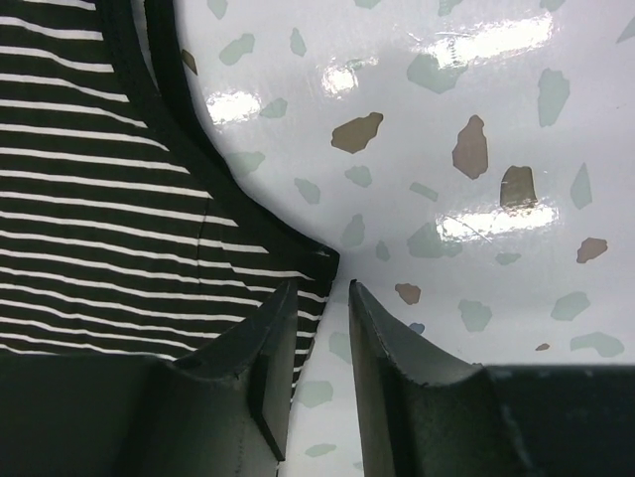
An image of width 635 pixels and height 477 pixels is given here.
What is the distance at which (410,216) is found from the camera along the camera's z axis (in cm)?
14.6

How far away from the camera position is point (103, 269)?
16.9cm

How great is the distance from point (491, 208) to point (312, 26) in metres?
0.09

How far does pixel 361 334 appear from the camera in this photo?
0.09 m

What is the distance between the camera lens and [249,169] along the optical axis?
149 millimetres

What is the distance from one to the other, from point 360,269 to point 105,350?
0.428ft

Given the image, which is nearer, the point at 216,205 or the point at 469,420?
the point at 469,420

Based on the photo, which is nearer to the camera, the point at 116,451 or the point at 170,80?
the point at 116,451

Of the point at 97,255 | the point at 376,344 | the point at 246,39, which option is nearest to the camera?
the point at 376,344

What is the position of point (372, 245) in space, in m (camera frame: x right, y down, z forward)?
(0.018, 0.000, 0.152)

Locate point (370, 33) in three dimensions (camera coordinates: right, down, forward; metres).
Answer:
(0.015, -0.069, 0.126)

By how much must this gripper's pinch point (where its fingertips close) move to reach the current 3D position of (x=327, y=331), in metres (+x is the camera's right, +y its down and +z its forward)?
(0.002, 0.020, 0.020)

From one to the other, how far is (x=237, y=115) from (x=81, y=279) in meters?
0.10

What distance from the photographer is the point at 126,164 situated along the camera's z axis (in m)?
0.15

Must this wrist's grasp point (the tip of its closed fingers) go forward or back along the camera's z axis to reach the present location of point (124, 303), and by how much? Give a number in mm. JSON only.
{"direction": "forward", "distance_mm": 25}

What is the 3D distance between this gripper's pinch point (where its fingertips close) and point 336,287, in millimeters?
13

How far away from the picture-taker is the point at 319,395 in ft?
0.60

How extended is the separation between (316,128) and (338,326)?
0.268ft

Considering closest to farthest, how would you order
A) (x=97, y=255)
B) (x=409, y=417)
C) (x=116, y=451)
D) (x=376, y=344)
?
(x=116, y=451), (x=409, y=417), (x=376, y=344), (x=97, y=255)

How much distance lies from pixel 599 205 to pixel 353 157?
0.286ft

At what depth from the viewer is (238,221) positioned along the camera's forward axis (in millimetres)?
152

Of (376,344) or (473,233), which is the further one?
(473,233)

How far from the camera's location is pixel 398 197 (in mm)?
144

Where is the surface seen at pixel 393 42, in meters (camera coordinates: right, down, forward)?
(0.022, -0.066, 0.126)

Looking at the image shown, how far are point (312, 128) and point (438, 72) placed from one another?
0.152 feet

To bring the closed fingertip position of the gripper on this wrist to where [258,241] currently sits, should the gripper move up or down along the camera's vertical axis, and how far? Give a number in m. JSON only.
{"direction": "up", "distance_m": 0.019}

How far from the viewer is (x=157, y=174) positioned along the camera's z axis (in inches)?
5.93
